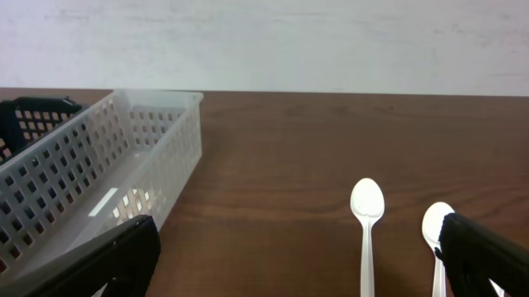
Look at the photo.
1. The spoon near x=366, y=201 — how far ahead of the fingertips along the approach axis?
Roughly 8.2 inches ahead of the tips.
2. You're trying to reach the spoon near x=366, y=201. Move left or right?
Confirmed: right.
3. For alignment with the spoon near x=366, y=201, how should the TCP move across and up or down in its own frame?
The gripper should go 3.3 inches right and 5.8 inches down.
